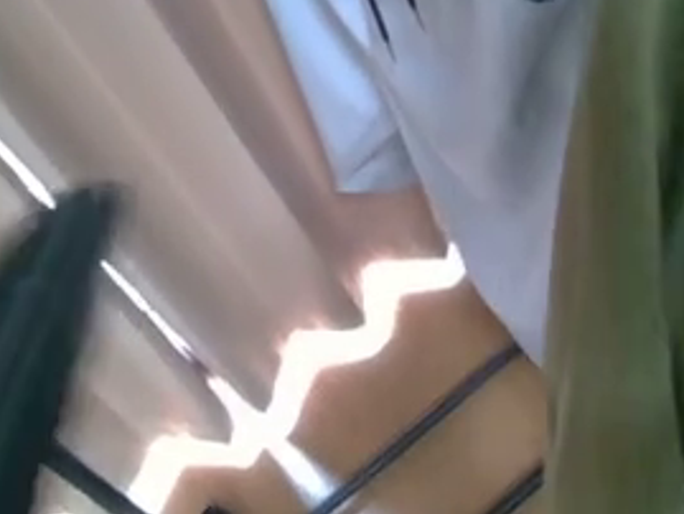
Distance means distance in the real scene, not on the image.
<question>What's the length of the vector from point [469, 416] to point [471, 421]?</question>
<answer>Around 0.3 inches.</answer>
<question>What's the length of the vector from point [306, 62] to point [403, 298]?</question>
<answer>Around 19.3 inches.</answer>
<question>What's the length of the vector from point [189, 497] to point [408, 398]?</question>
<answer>Around 13.2 inches.</answer>
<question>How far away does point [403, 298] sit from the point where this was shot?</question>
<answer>Around 48.1 inches.</answer>
